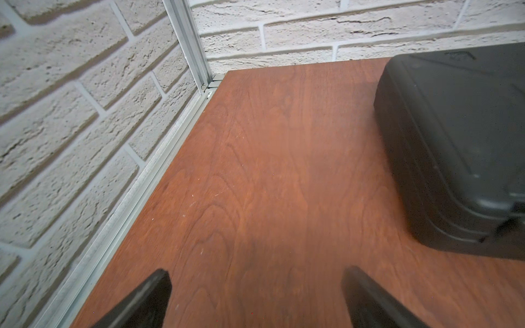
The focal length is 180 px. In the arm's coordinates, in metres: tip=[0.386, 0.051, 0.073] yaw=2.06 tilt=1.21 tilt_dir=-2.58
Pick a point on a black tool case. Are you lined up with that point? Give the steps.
Black tool case: at (449, 104)
Where the gripper would land if it went straight down: (273, 298)
Error right in the image ≈ 0.151 m
Error up in the image ≈ 0.104 m
Image right, in the arm's axes = (cos(yaw), sin(yaw)) = (cos(2.06), sin(2.06)) = (-0.470, 0.883)
Image up, in the arm's axes = (-sin(yaw), cos(yaw)) = (-0.883, -0.470)
Move = error right * image right + error up * image up = 0.151 * (-0.470, 0.883) + 0.104 * (-0.883, -0.470) = (-0.163, 0.084) m
Goal = tip + move = (0.386, 0.051) + (-0.163, 0.084) = (0.223, 0.135) m
Length of the move = sqrt((-0.163)^2 + 0.084^2) = 0.183 m
Lined up (within 0.02 m)? 0.183 >= 0.02, so no
